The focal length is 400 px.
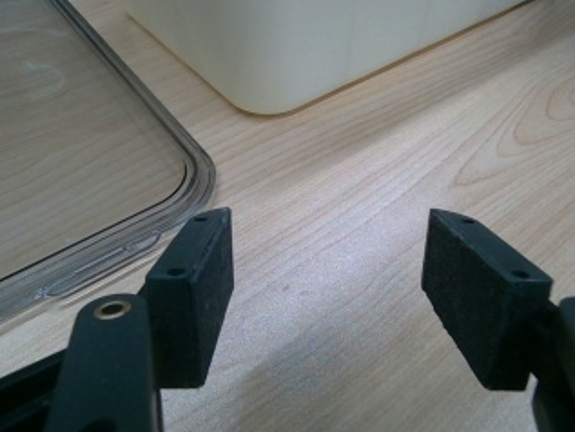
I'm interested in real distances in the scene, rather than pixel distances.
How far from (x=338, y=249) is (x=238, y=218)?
4.2 cm

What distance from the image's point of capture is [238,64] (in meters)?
0.179

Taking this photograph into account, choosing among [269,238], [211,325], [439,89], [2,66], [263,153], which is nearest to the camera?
[211,325]

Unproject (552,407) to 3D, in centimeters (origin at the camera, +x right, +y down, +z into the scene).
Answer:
(4.2, 3.0, 6.1)

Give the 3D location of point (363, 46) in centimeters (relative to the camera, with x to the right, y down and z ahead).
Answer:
(3.9, -8.6, 19.9)

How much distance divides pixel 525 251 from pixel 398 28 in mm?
131

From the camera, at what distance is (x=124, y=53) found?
0.243 metres

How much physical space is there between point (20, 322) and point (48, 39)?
207 millimetres

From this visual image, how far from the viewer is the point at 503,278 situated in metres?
0.068

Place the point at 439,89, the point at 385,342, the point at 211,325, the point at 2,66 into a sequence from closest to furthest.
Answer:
1. the point at 211,325
2. the point at 385,342
3. the point at 439,89
4. the point at 2,66

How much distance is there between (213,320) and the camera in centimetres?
8.2

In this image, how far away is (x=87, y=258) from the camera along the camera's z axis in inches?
5.69

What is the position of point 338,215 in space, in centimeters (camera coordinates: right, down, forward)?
(2.1, 0.0, 16.0)

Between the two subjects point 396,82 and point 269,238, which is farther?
point 396,82

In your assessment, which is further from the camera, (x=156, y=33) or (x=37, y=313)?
(x=156, y=33)

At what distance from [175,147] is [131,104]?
47 millimetres

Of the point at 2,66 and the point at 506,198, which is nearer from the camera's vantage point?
the point at 506,198

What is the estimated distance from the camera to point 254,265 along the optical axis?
0.145 meters

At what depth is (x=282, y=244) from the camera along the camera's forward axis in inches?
5.94

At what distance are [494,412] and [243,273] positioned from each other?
0.089 meters

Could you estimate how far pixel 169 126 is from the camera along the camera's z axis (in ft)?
0.630

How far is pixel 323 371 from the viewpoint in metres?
0.120

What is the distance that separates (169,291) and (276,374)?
64 millimetres
